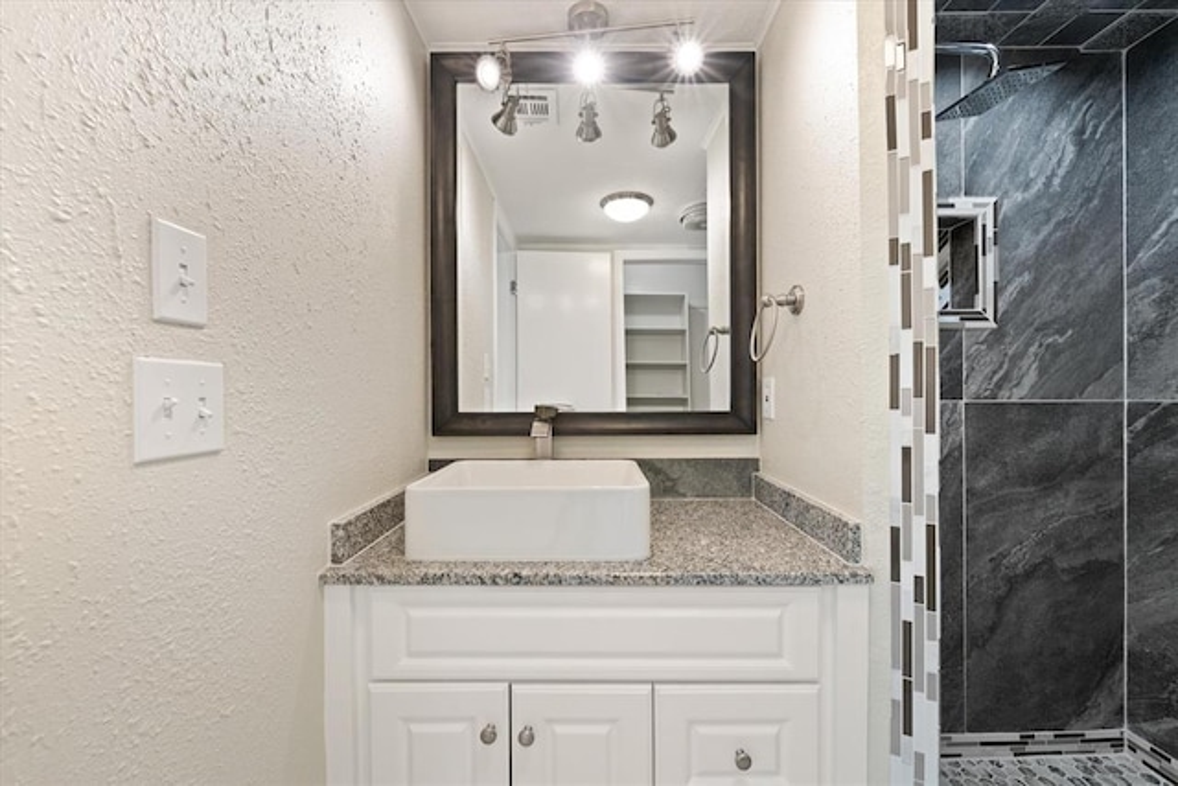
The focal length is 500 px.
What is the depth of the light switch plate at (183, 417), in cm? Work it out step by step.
Edge pixels: (177, 359), (177, 459)
Real size ≈ 11.3 cm
Size in the image = 459 − 359 = 100 px
Distance from the camera = focal length × real size ÷ size in the image = 500 × 11.3 ÷ 100 = 56.5 cm
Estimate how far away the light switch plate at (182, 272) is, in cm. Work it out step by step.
Edge pixels: (178, 224), (180, 325)
Real size ≈ 11.4 cm
Size in the image = √((180 − 178)² + (325 − 224)²) = 101 px
Distance from the camera = focal length × real size ÷ size in the image = 500 × 11.4 ÷ 101 = 56.4 cm
